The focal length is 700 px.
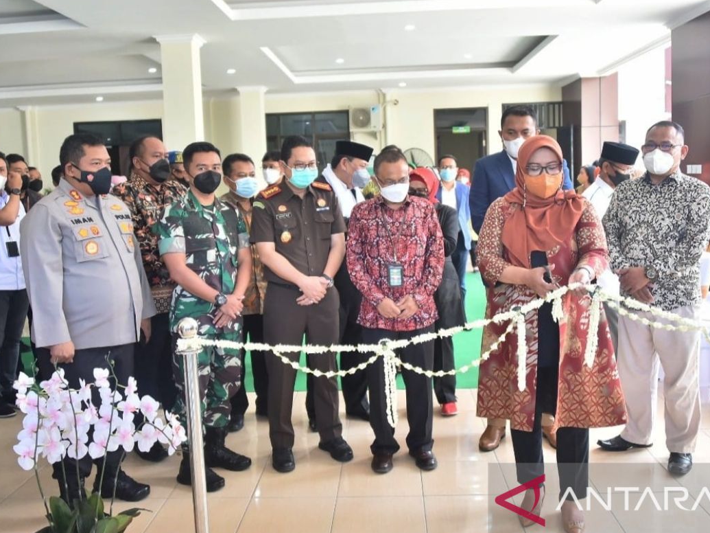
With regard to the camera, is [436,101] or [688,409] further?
[436,101]

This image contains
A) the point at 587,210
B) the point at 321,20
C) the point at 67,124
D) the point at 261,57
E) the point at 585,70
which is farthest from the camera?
the point at 67,124

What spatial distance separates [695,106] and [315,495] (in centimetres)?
716

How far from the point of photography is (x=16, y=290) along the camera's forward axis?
434 centimetres

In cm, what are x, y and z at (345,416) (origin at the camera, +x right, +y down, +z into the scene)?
(-6, 89, 414)

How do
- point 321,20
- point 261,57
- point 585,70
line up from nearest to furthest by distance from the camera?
point 321,20, point 261,57, point 585,70

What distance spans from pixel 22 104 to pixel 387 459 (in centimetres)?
1352

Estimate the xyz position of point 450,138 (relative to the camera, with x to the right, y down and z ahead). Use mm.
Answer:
(1951, -2617, 14275)

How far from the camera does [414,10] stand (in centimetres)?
759

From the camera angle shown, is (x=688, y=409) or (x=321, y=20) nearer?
(x=688, y=409)

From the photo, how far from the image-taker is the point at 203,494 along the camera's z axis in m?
2.18

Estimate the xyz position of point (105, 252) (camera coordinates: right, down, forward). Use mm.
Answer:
(-1034, -58, 2884)

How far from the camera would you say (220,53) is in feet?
31.5

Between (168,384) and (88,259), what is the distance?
1049 mm

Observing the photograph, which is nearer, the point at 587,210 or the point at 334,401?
the point at 587,210

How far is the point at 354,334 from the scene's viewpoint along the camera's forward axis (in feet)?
13.2

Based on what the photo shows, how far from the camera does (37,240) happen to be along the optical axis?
8.98ft

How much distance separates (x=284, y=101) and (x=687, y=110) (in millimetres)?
8130

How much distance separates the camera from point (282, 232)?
331cm

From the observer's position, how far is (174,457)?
11.9 ft

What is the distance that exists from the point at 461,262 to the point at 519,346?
2.75 m

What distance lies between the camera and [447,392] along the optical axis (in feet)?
13.5

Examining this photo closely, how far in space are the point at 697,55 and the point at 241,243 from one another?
6.88 m
